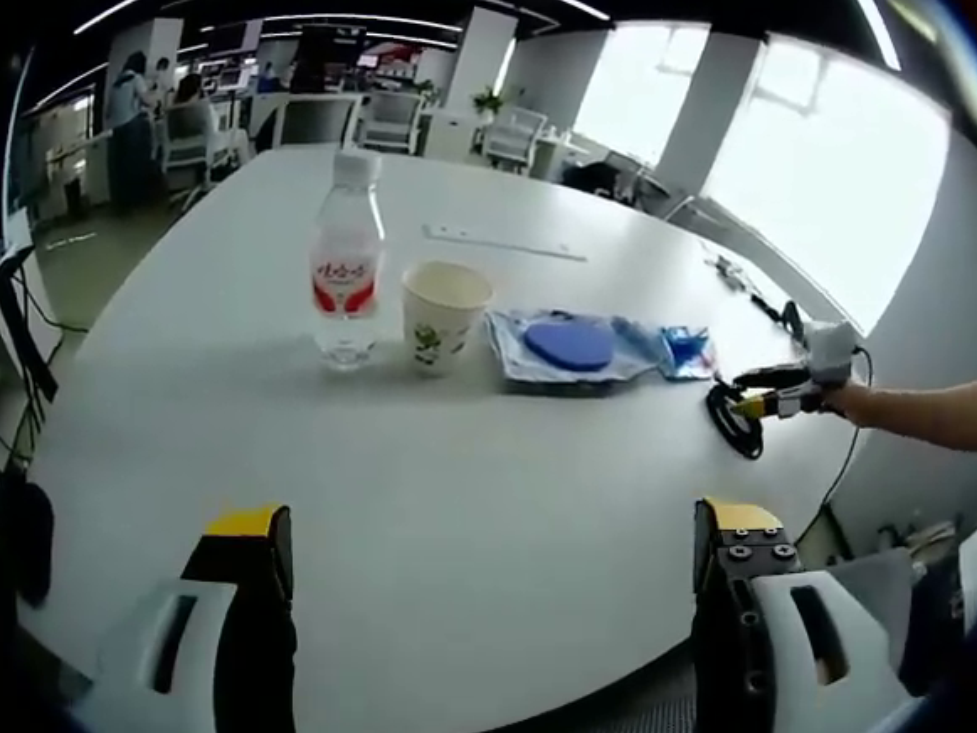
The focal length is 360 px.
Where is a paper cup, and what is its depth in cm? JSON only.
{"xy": [444, 315], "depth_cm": 26.4}
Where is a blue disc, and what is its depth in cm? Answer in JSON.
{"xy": [567, 343], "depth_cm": 38.1}
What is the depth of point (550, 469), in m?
0.27
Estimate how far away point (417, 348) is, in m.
0.29
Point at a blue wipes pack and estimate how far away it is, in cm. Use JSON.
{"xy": [673, 347], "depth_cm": 42.4}
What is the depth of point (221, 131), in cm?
169.9
